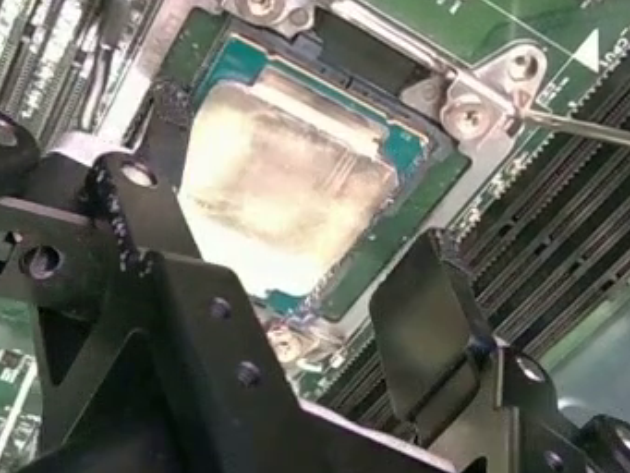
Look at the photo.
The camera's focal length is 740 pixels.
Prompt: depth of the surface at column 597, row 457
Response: 11.0cm

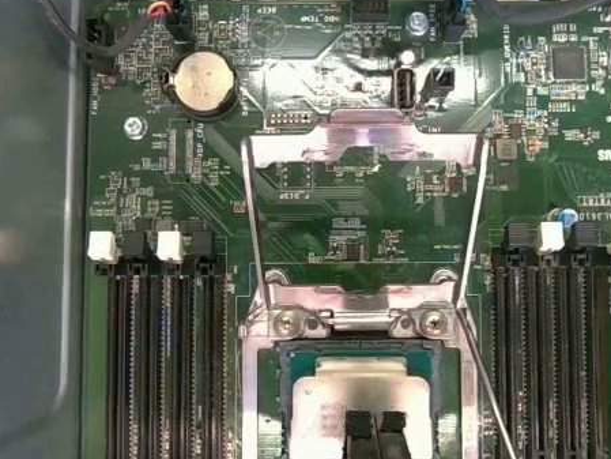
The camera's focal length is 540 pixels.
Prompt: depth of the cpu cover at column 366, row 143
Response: 17.8cm

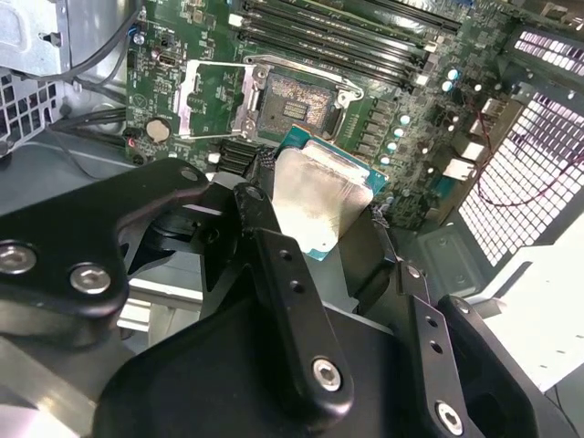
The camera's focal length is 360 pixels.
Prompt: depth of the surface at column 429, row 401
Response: 6.5cm

